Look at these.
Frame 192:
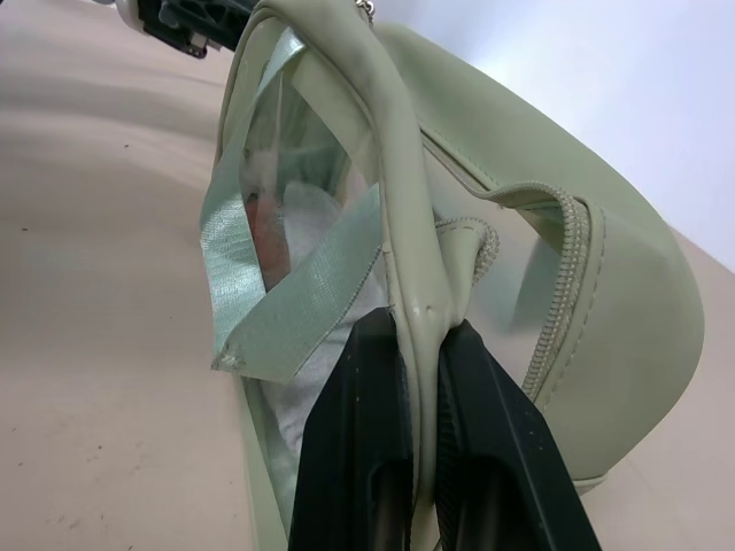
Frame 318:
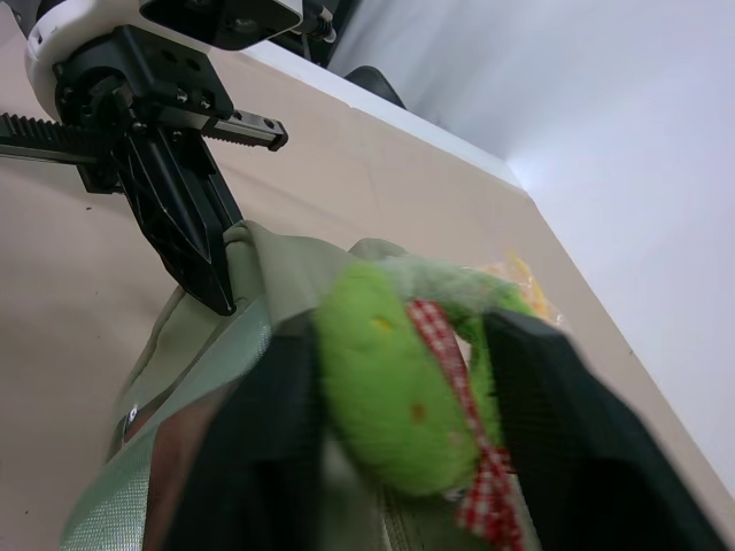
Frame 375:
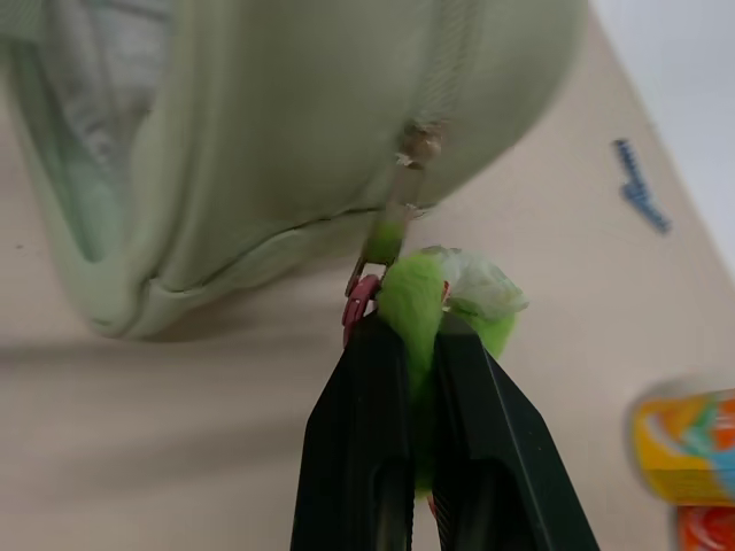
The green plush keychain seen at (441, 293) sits 79 millimetres from the camera.
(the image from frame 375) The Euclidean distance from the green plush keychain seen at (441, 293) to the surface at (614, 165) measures 401 millimetres.
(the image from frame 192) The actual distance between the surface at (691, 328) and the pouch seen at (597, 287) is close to 34 millimetres.
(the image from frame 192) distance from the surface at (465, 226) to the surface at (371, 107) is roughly 46 millimetres
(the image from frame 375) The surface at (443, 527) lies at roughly 71 millimetres from the camera.
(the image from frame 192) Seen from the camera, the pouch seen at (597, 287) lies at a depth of 89 millimetres.
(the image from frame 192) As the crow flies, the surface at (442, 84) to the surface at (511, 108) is 23 millimetres.
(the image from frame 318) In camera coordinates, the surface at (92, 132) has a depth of 154 millimetres.
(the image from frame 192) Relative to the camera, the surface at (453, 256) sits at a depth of 89 millimetres.
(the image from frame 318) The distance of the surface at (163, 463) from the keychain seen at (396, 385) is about 57 millimetres.
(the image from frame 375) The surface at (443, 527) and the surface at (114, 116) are 173 millimetres apart.
